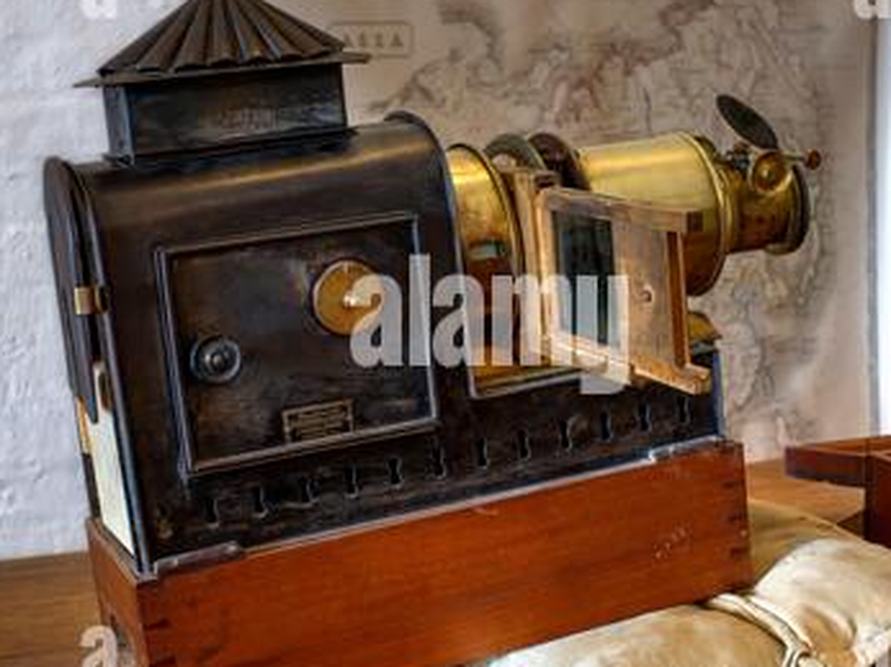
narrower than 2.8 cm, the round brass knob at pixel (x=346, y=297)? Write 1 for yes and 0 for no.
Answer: 0
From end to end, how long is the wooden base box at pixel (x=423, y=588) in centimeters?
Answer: 40 cm
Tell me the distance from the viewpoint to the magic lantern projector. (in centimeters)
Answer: 127 cm
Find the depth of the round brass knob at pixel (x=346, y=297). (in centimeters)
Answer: 128 cm
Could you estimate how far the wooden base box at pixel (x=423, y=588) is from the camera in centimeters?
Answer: 131 cm
